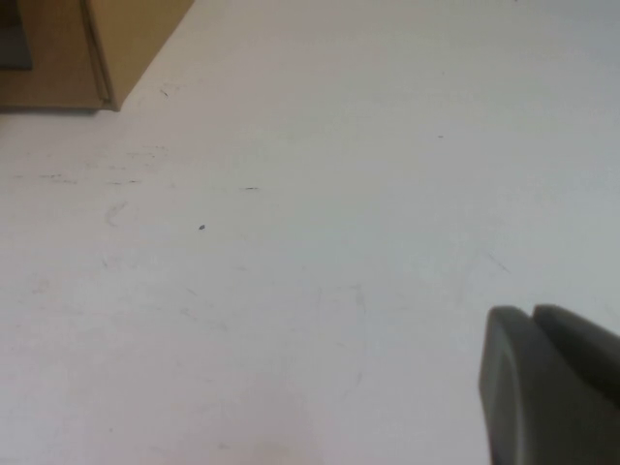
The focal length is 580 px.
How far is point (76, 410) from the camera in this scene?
0.837 ft

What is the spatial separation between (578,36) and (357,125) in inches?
10.63

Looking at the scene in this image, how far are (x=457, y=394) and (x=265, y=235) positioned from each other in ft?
0.462

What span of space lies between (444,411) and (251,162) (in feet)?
0.713

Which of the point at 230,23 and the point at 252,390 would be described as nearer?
the point at 252,390

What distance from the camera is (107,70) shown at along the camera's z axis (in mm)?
433

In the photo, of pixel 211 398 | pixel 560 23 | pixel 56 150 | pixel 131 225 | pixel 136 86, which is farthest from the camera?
pixel 560 23

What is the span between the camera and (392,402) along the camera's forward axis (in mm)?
255

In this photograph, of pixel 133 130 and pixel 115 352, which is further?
pixel 133 130

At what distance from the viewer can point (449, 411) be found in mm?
252

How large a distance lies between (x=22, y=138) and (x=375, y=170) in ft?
0.841

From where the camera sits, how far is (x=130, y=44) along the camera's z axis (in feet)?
1.545

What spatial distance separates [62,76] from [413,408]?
347mm

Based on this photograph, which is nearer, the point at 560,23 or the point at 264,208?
the point at 264,208

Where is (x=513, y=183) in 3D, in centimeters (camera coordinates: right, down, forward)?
(13.5, -3.6, 37.7)

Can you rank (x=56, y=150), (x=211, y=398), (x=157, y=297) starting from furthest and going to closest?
(x=56, y=150) > (x=157, y=297) > (x=211, y=398)

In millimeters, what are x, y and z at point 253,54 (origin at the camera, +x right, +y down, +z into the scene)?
(-44, -168, 534)

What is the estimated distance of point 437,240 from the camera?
0.335 metres

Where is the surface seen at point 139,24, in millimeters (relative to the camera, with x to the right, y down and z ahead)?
(-134, -178, 488)

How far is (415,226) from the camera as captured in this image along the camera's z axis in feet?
1.134

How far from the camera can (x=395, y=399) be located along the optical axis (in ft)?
0.841

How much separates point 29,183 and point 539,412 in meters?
0.377

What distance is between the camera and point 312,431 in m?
0.245
